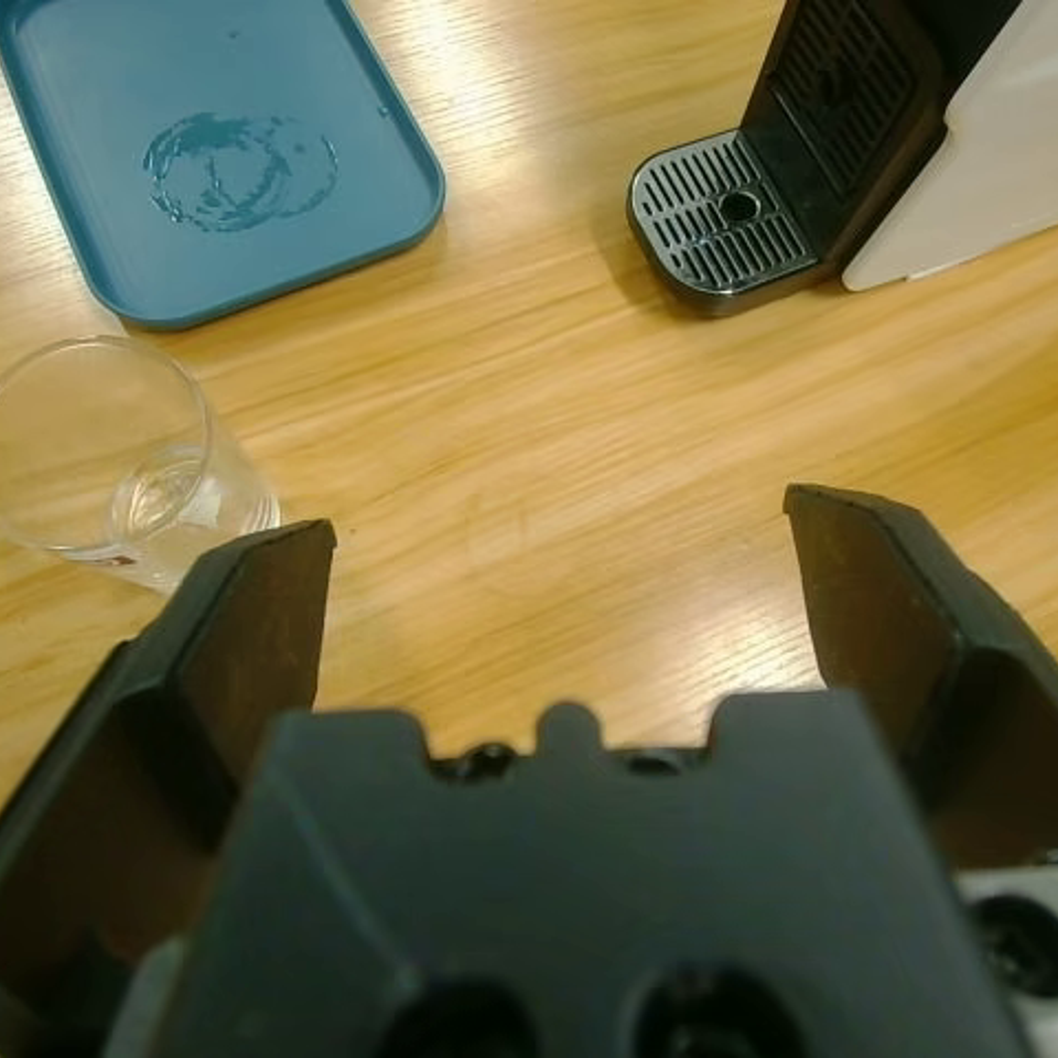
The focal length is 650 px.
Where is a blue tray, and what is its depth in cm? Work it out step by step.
Location: (234, 155)
Opposite edges: (47, 178), (377, 60)
Size in pixels = √((377 − 47)² + (178 − 60)²) = 350 px
Actual size ≈ 17.0 cm
Distance = focal length × actual size / size in pixels = 650 × 17.0 / 350 = 31.6 cm
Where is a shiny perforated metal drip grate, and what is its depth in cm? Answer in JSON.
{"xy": [708, 210], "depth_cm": 31.5}
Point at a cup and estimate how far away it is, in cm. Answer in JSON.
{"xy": [106, 468], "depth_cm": 27.9}
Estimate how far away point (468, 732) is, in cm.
27.2
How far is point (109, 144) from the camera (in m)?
0.313
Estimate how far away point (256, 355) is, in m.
0.299
